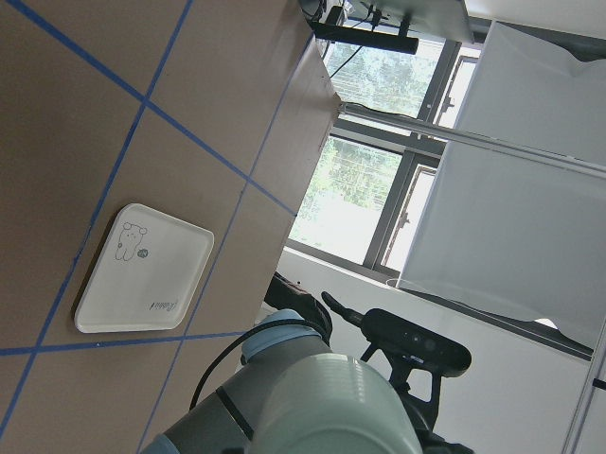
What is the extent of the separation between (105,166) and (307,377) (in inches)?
22.94

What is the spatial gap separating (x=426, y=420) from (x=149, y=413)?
2.698 ft

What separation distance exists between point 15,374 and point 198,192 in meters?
0.428

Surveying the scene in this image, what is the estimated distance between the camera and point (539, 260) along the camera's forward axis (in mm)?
2297

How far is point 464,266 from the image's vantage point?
239.7 cm

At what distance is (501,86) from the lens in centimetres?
256.0

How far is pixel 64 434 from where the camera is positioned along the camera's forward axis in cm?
75.1

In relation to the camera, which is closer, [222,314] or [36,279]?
[36,279]

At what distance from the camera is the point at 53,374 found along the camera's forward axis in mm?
681

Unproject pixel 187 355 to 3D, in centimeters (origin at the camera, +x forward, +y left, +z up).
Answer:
(106.3, 27.8, -30.6)

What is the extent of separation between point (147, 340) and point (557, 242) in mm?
2161

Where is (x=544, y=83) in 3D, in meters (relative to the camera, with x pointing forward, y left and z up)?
(2.497, -1.378, 0.828)

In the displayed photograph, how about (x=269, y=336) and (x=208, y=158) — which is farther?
(x=208, y=158)

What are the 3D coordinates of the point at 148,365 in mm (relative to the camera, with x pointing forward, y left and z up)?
(919, 324, -286)

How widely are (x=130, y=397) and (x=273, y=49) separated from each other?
0.790 m

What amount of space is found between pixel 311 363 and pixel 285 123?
1.004 meters

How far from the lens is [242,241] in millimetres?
1126

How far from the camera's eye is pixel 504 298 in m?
2.316

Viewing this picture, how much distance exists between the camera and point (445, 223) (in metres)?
2.456

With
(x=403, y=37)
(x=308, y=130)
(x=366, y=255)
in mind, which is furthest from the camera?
(x=366, y=255)

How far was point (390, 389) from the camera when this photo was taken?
0.163 meters

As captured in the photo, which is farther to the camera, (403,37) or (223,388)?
(403,37)

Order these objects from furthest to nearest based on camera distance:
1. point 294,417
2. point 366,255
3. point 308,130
point 366,255 > point 308,130 > point 294,417
